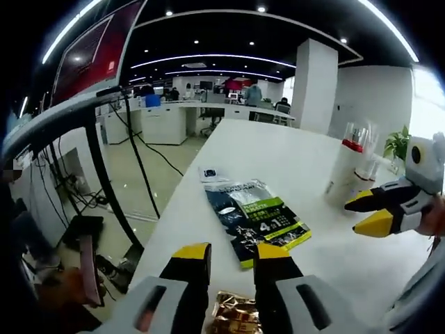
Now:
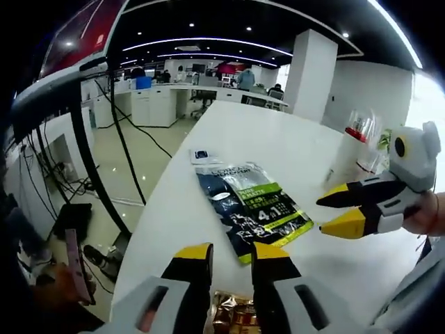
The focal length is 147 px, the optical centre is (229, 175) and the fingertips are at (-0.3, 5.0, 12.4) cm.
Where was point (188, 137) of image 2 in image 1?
[198, 155]
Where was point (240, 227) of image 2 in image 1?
[244, 237]
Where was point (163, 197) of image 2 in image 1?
[175, 212]
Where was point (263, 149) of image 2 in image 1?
[267, 166]
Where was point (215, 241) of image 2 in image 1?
[219, 248]
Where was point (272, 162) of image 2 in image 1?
[275, 178]
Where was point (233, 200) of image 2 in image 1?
[238, 214]
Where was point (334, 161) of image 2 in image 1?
[332, 174]
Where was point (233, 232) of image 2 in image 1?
[237, 241]
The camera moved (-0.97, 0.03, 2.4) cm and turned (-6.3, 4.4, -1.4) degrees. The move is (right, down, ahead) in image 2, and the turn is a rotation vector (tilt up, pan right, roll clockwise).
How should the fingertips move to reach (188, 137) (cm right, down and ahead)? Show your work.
In image 1: (198, 155)
Lens distortion: small
Corrected for the turn = (198, 155) rotated by (6.3, -4.4, 1.4) degrees = (186, 137)
Shift in x = 186 - 188 = -2 px, too small to triangulate
Depth by eye: about 32.2 cm
Right of the camera: about -9.5 cm
Down from the camera: about -8.9 cm
Offset = (right, down, depth) - fingertips = (-9.5, -8.9, 32.2) - (-0.3, 5.0, 12.4) = (-9.2, -13.9, 19.8) cm
Between the fingers? no
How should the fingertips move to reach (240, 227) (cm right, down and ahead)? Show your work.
In image 1: (244, 237)
Lens distortion: small
Corrected for the turn = (244, 237) rotated by (6.3, -4.4, 1.4) degrees = (231, 219)
Shift in x = 231 - 240 = -9 px, too small to triangulate
Depth by eye: about 15.2 cm
Right of the camera: about 1.3 cm
Down from the camera: about 5.6 cm
Offset = (right, down, depth) - fingertips = (1.3, 5.6, 15.2) - (-0.3, 5.0, 12.4) = (1.6, 0.6, 2.8) cm
Between the fingers? no
